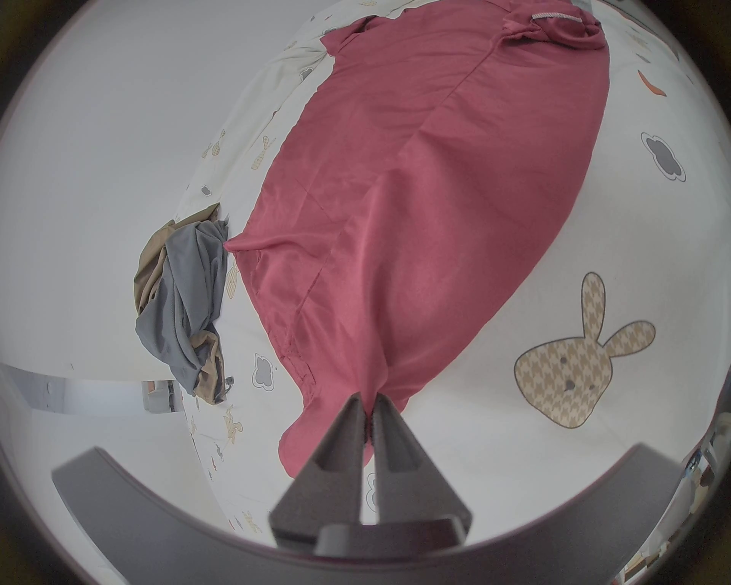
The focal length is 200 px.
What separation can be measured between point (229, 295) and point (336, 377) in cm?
26.7

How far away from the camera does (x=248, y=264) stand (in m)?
0.242

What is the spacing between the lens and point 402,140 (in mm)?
137

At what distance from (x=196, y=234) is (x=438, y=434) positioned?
44.4 centimetres

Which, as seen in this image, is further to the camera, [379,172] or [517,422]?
[379,172]

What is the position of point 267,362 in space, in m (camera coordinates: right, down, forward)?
(-0.112, 0.079, 0.205)

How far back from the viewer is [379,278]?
0.113 meters

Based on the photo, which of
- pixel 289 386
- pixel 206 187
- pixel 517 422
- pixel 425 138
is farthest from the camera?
pixel 206 187

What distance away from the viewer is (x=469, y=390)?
0.313ft

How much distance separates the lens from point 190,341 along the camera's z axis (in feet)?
0.887

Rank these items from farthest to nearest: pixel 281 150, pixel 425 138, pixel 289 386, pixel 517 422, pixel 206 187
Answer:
pixel 206 187
pixel 281 150
pixel 289 386
pixel 425 138
pixel 517 422

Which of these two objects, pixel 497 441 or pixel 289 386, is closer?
pixel 497 441

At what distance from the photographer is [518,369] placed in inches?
3.28

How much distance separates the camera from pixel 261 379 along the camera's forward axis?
0.210 meters

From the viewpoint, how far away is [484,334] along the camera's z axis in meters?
0.097

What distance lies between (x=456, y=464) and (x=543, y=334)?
9.1 centimetres

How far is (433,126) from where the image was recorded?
0.113 m

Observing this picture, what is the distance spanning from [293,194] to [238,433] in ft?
1.184

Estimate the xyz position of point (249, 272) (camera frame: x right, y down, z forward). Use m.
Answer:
(-0.151, -0.027, 0.236)

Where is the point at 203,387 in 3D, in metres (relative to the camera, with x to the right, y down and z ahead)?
(-0.318, 0.187, 0.297)

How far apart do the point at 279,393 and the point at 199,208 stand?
2.298 feet

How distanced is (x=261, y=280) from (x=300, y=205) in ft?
0.316

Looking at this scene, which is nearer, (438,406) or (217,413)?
(438,406)
